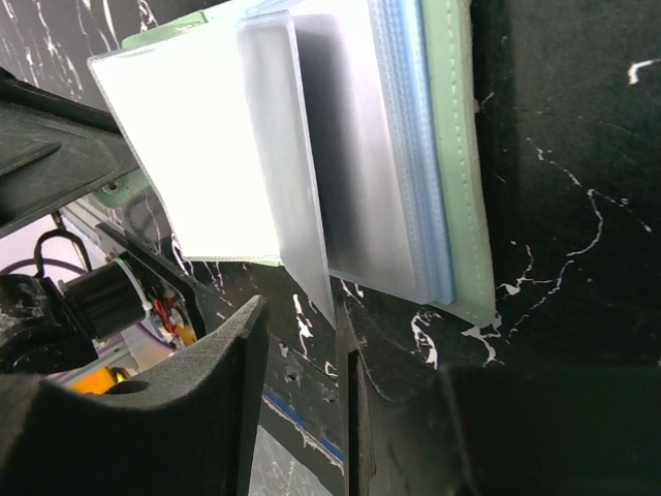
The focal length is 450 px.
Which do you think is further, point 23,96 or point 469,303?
point 23,96

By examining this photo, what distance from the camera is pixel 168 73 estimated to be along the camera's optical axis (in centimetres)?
14.5

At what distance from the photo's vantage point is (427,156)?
116 mm

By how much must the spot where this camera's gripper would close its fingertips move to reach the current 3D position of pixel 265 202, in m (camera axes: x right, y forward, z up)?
(-0.012, 0.009, 0.035)

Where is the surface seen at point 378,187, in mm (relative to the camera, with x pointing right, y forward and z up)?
(14, 130, 17)

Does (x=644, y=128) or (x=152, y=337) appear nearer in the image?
(x=644, y=128)

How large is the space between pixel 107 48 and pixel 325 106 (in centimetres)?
19.5

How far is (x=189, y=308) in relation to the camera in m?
0.35

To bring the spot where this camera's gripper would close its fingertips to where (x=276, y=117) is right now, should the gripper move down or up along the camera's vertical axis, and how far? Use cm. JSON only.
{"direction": "up", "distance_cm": 5.7}

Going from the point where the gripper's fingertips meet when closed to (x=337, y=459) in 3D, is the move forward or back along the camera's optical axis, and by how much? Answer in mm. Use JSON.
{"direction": "forward", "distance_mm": 122}

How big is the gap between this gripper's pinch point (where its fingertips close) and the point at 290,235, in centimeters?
2.4

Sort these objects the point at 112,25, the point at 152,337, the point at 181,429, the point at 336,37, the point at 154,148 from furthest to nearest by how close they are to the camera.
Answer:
the point at 152,337 → the point at 112,25 → the point at 154,148 → the point at 336,37 → the point at 181,429

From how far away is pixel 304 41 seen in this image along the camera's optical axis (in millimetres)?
126

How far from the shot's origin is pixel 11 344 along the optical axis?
0.32m

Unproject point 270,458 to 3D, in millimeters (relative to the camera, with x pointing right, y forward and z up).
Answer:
(-53, 385, -183)

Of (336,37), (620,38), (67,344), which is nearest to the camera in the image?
(620,38)

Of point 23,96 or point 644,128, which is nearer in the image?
point 644,128

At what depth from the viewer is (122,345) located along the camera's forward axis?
0.59 metres

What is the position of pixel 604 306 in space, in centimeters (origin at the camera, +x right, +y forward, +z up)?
(6.7, 10.9, -1.4)

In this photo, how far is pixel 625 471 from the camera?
0.03 metres

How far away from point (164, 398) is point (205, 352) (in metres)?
0.03

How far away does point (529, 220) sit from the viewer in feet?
0.37

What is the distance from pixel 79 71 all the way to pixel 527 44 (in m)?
0.32

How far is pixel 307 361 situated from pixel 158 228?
6.51 inches

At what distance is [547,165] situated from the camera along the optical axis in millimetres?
104

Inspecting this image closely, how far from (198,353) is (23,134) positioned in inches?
6.24
